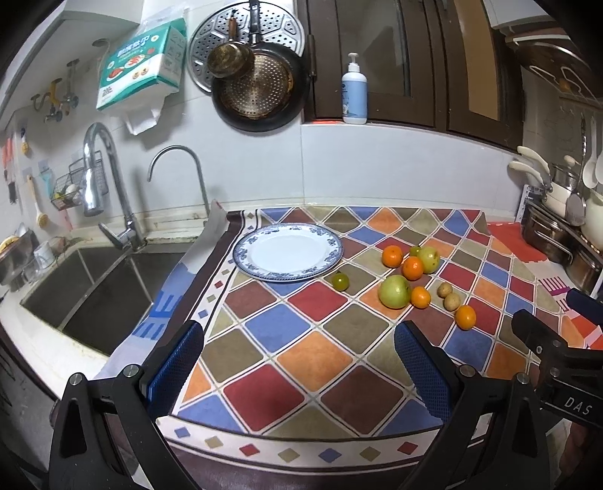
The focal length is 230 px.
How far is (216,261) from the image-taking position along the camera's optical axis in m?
0.45

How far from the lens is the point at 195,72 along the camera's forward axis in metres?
0.39

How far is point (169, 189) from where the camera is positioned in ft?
1.88

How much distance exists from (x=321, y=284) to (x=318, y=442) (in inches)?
9.69

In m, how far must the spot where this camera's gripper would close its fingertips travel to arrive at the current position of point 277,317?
0.20

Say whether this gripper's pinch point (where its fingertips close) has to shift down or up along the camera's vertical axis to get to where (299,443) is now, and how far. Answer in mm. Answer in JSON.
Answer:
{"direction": "down", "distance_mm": 143}

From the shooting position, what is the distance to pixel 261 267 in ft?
1.38

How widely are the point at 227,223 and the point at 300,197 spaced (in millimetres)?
198

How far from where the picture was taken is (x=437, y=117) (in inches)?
18.50

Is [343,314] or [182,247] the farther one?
[182,247]

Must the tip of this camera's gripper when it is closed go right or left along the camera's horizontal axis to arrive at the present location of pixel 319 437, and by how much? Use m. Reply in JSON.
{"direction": "right", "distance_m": 0.020}

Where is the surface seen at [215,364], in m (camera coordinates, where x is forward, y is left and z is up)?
(0.252, 0.104, -0.134)

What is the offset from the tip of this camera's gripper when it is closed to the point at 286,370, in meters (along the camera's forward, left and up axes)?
(0.116, 0.014, -0.098)

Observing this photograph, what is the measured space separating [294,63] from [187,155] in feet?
1.16

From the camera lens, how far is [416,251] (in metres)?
0.41

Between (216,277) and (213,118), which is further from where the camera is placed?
(213,118)

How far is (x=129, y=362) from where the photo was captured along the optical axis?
0.24m

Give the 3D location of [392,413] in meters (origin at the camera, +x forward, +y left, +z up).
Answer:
(0.185, -0.097, -0.163)

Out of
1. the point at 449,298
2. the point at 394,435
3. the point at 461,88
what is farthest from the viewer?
the point at 461,88

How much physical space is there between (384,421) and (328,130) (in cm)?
54.5

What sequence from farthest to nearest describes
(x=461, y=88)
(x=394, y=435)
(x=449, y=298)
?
(x=461, y=88)
(x=449, y=298)
(x=394, y=435)

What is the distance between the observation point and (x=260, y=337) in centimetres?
28.9

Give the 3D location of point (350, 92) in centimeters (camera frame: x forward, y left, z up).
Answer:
(42.4, -11.8, 37.5)

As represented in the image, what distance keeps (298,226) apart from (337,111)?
317mm

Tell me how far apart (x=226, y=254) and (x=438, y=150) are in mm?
573

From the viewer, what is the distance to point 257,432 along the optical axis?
17.8 centimetres

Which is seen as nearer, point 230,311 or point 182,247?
point 230,311
